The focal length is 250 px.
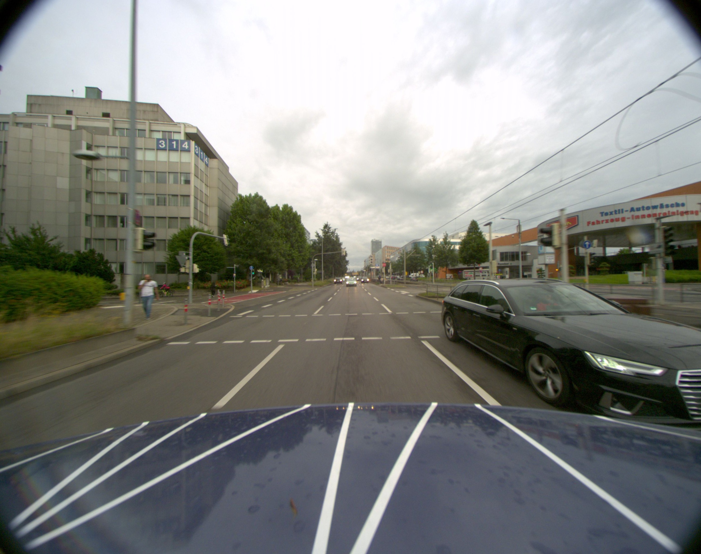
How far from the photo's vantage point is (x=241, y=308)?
14204mm

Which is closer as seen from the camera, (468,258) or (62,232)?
(62,232)

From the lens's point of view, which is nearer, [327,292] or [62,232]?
[327,292]

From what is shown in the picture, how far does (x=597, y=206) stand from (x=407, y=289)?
54.7 metres

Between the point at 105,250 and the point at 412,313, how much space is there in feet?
147

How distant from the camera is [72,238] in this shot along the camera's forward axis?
1324 inches

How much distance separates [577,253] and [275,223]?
288 feet

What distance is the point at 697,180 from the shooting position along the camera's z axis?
154 feet

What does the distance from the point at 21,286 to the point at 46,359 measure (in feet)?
28.3

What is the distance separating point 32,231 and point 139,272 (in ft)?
45.8

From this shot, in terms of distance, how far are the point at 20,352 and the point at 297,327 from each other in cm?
579

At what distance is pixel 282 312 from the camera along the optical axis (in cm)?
1214

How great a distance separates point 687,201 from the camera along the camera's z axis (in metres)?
45.3

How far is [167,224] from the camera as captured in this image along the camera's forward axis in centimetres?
3565

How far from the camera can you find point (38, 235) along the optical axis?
29715 mm

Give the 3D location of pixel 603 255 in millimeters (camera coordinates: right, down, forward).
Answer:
(76853, -7403, 75098)

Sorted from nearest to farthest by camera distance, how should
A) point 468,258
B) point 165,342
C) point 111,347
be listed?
point 111,347
point 165,342
point 468,258

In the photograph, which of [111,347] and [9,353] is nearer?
[9,353]

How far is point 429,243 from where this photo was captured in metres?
78.8

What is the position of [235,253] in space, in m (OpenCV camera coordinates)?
(-19.89, -4.57, 42.11)

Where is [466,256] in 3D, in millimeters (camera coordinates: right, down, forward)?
(25560, -5213, 54831)

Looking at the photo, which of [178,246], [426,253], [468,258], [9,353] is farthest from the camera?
[426,253]

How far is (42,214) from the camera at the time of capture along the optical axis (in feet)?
108
